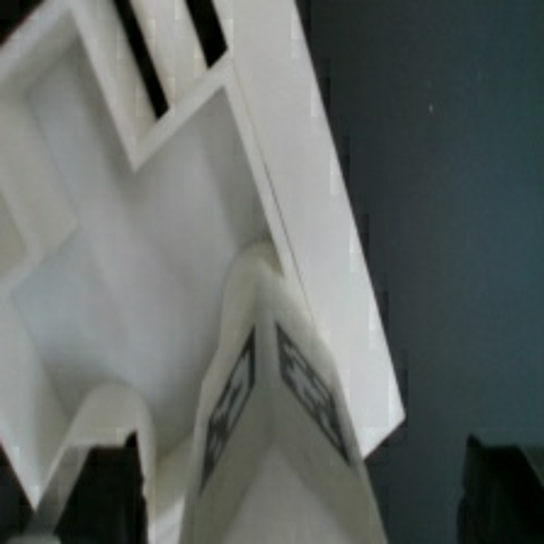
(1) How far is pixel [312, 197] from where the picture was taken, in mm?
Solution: Approximately 123 mm.
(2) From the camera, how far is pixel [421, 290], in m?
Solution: 0.164 m, roughly.
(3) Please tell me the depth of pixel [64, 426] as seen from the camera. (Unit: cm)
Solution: Close to 15.5 cm.
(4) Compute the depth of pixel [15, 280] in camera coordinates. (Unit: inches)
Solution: It's roughly 4.9 in from the lens.
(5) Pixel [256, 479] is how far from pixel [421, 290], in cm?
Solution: I'd say 12.0 cm.
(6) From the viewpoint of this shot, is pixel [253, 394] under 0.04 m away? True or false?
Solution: False.
